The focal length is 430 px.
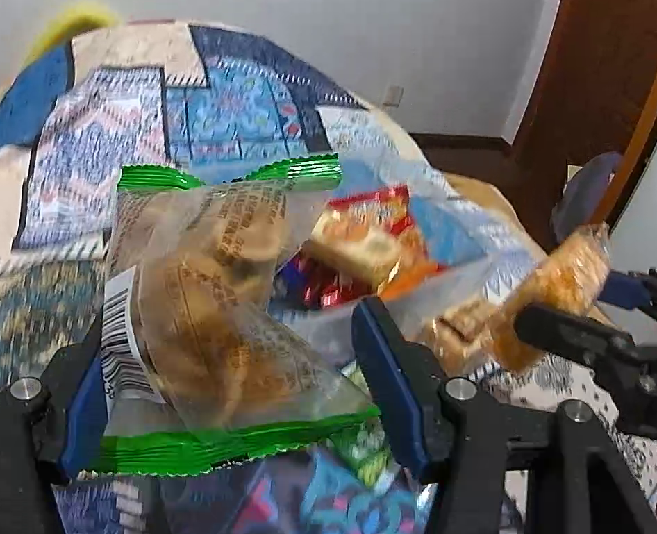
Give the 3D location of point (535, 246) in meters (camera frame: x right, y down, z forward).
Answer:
(0.270, -0.016, 0.509)

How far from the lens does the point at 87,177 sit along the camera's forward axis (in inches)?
15.31

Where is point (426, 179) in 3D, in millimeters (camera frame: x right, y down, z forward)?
(131, -110, 545)

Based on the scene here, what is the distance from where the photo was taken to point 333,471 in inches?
9.29

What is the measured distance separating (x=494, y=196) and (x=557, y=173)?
167.6 cm

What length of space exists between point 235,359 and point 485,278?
267 millimetres

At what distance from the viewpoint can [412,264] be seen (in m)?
0.269

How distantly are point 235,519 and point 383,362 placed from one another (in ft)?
0.546

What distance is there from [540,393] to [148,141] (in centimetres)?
50.7

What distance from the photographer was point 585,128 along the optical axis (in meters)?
1.706

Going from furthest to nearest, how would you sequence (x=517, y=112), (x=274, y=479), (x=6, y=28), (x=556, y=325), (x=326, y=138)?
(x=517, y=112) → (x=6, y=28) → (x=326, y=138) → (x=274, y=479) → (x=556, y=325)

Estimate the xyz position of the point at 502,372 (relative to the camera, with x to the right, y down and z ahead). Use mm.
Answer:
(144, 89, 323)

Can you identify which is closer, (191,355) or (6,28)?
(191,355)

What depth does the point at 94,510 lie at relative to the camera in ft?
0.609

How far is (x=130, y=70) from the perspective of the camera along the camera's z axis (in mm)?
486

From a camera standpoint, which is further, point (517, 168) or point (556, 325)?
point (517, 168)

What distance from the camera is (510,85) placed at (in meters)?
1.993

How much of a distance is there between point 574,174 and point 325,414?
1.912 metres

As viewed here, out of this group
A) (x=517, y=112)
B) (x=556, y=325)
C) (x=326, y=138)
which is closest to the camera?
(x=556, y=325)

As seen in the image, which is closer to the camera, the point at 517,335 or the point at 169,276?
the point at 169,276

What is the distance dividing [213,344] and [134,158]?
0.447 metres

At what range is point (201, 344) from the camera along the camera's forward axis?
92mm

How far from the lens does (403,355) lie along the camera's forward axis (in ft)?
0.313
